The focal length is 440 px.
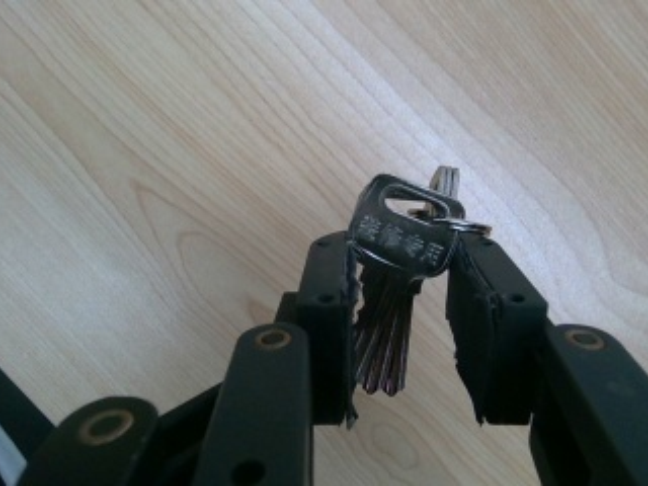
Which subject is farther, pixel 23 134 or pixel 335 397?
pixel 23 134

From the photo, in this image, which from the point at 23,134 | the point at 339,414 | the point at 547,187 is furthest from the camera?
the point at 23,134

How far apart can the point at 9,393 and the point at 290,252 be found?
0.141 m

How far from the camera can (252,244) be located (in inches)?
7.70

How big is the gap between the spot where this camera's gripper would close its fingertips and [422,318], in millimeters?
86

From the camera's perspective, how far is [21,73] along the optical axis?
204 millimetres

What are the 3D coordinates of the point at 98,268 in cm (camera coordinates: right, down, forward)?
(-9.8, 1.1, 20.2)

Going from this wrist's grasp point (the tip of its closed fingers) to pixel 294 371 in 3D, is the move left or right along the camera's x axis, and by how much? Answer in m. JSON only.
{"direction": "left", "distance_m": 0.023}

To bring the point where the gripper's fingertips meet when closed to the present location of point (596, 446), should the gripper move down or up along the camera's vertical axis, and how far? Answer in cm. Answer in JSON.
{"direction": "down", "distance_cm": 1.8}

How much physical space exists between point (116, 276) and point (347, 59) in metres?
0.138

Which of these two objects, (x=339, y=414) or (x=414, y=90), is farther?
(x=414, y=90)

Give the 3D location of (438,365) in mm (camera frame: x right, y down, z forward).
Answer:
(50, 54, 189)

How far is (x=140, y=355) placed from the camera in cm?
20.1

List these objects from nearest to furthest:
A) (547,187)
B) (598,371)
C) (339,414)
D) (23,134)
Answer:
(598,371) → (339,414) → (547,187) → (23,134)

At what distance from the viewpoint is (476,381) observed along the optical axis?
0.263 feet

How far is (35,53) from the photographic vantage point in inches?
8.02

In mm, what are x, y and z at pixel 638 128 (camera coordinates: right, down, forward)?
(137, -50, 179)

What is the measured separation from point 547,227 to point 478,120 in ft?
0.182

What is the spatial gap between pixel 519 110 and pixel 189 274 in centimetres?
16.1

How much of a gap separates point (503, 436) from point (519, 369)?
0.137 meters

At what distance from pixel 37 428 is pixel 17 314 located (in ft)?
0.168

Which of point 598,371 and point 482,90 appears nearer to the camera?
point 598,371

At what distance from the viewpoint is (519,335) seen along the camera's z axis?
7.2cm

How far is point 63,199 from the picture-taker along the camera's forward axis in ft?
0.667

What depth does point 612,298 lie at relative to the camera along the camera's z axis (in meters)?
0.181

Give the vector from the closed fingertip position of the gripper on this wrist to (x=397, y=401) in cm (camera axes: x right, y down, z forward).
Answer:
(1.4, 6.3, 7.9)

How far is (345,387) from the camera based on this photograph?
0.079m
